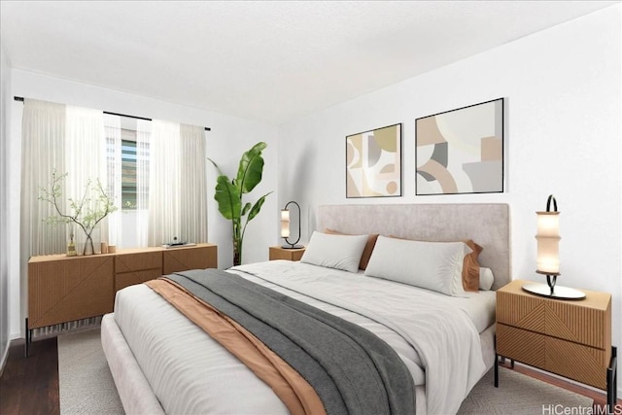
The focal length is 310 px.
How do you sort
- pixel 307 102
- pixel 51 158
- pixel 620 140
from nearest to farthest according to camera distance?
pixel 620 140
pixel 51 158
pixel 307 102

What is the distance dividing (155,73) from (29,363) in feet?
8.94

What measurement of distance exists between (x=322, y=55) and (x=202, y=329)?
7.57ft

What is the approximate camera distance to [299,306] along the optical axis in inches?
73.5

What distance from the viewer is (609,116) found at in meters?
2.03

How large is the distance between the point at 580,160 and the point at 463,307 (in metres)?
1.31

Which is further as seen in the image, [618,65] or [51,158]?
[51,158]

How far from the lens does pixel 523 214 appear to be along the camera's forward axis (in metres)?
2.41

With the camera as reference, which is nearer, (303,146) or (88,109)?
(88,109)

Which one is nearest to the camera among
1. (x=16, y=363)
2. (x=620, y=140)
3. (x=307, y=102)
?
(x=620, y=140)

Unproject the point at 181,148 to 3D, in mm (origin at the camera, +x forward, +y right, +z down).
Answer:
(3977, -1649, -753)

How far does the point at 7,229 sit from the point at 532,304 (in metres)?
4.28

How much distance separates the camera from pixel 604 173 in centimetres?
205

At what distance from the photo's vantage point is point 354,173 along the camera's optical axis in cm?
371

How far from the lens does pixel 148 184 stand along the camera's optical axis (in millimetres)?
3740

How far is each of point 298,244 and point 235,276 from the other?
2001 millimetres

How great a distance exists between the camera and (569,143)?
7.20 feet

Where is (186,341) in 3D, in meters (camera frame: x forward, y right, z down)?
(1.51, -0.60, 0.65)

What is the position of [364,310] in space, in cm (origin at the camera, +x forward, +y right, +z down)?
(182, 31, 60)

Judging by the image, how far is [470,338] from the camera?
5.92ft

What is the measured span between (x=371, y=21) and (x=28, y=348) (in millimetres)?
3853

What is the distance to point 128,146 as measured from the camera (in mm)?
3678

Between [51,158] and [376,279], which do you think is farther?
[51,158]
